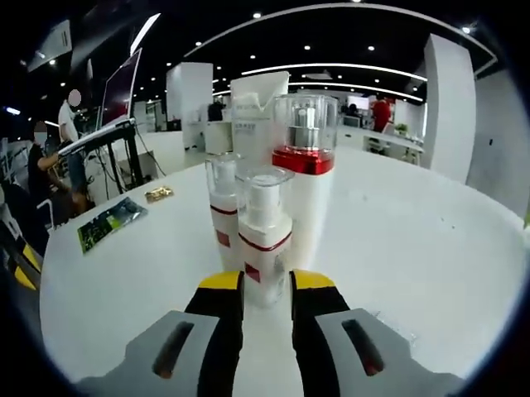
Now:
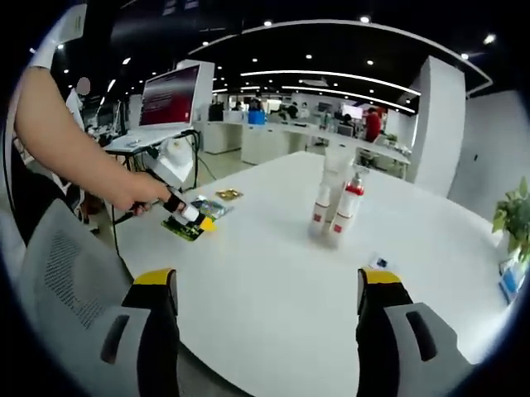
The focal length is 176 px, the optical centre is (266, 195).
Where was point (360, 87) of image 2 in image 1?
[365, 77]
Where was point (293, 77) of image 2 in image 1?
[295, 72]
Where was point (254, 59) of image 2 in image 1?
[252, 56]
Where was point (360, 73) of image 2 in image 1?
[363, 61]
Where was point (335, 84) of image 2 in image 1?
[339, 76]
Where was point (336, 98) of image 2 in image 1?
[342, 92]
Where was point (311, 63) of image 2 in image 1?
[311, 54]
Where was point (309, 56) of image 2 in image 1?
[307, 47]
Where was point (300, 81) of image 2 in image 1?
[303, 76]
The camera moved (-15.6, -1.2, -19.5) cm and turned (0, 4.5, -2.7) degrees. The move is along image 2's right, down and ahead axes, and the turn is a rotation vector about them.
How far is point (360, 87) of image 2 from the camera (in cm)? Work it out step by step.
Match in image 1: (365, 77)
Lens distortion: too large to triangulate
Estimated depth ≈ 433.5 cm
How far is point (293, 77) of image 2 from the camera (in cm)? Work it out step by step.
Match in image 1: (295, 72)
Lens distortion: too large to triangulate
Estimated depth ≈ 457.3 cm
